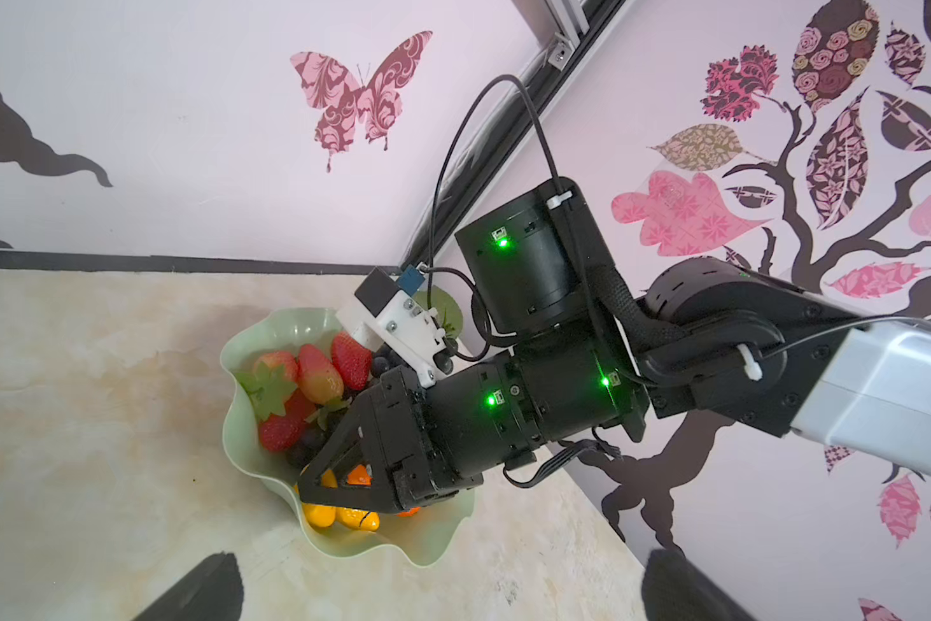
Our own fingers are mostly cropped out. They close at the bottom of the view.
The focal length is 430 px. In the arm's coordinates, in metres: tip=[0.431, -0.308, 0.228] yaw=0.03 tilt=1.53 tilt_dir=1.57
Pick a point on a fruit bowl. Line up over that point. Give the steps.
Fruit bowl: pixel (421, 534)
Spot straight below the gripper: below the image
Gap right in the image ≈ 0.104 m
Gap up in the image ≈ 0.151 m
Image right, in the arm's axes = (cos(yaw), sin(yaw)) = (cos(0.03), sin(0.03)) = (1.000, 0.030)
Image up, in the arm's axes = (-sin(yaw), cos(yaw)) = (-0.030, 1.000)
Move = gap right × image right + gap up × image up = 0.104 × (1.000, 0.030) + 0.151 × (-0.030, 1.000) = (0.099, 0.154) m
New position = tip + move = (0.431, -0.308) + (0.099, 0.154) = (0.530, -0.154) m
Length of the move = √(0.099² + 0.154²) = 0.183 m
Lined up before the move (within 0.02 m)? 0.183 ≥ 0.02, so no
